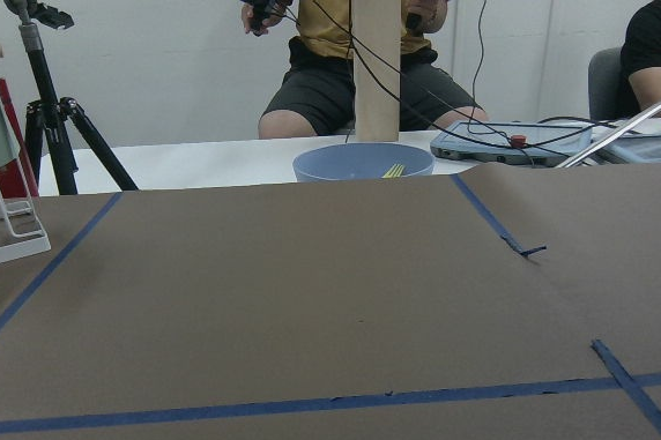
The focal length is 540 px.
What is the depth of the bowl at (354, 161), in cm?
75.8
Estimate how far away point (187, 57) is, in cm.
225.2
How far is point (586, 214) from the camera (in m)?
0.528
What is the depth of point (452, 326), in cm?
36.4
